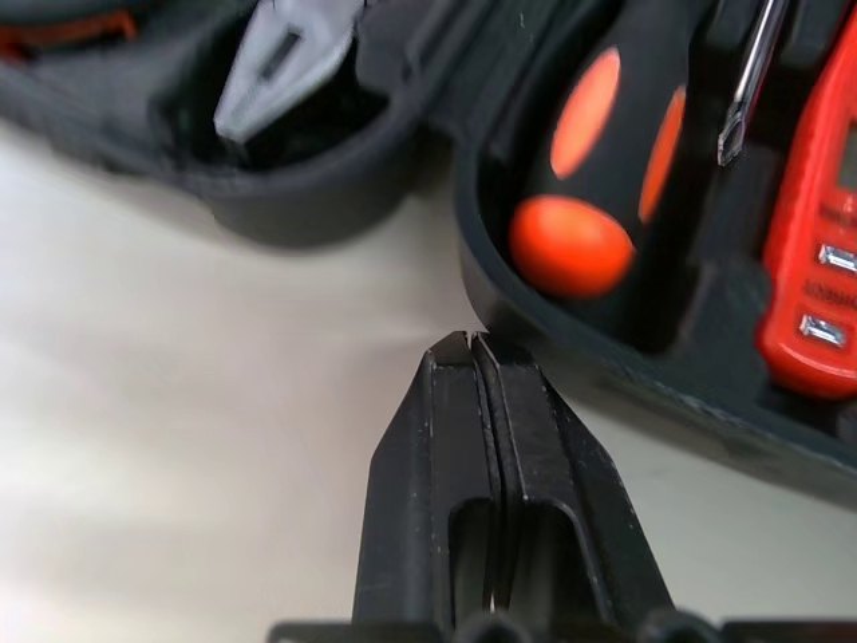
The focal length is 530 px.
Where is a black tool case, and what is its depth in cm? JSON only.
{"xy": [472, 73], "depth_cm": 9.8}
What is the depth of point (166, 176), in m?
0.090
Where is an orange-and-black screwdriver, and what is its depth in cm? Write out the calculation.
Position in the image: (603, 166)
Edge pixels: (554, 119), (671, 162)
Size in the image = sqrt((671 - 554)^2 + (162 - 119)^2) = 125 px
Physical size ≈ 2.3 cm
Depth = focal length * physical size / size in the image = 530 * 2.3 / 125 = 9.8 cm
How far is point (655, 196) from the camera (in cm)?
9.5
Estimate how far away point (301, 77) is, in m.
0.096
